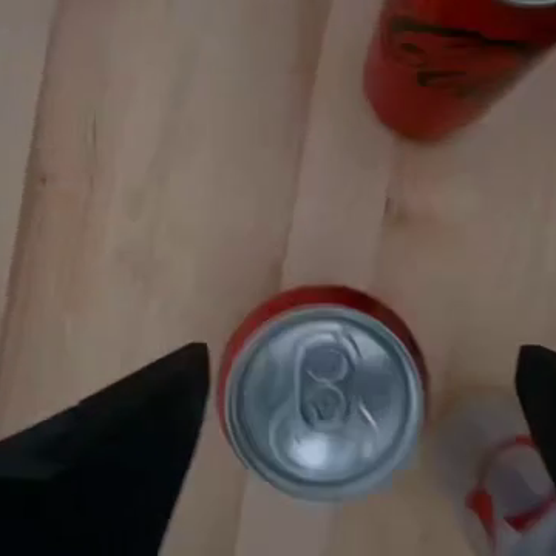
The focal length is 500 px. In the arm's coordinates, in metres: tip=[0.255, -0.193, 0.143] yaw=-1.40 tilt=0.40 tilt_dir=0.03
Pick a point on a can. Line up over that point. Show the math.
Can: at (323, 379)
Where the gripper would land: (352, 357)
Gap right in the picture: about -0.008 m
Gap up in the picture: about -0.006 m
Picture right, in the arm's axes = (cos(yaw), sin(yaw)) = (cos(-1.40), sin(-1.40)) = (0.170, -0.985)
Picture up, in the arm's axes = (-sin(yaw), cos(yaw)) = (0.985, 0.170)
Move = gap right * picture right + gap up * picture up = -0.008 * (0.170, -0.985) + (-0.006) * (0.985, 0.170) = (-0.007, 0.007) m
Target = tip + move = (0.255, -0.193) + (-0.007, 0.007) = (0.248, -0.186) m
Length of the move = sqrt((-0.007)^2 + 0.007^2) = 0.010 m
Lined up before the move (within 0.02 m)? 0.010 < 0.02, so yes
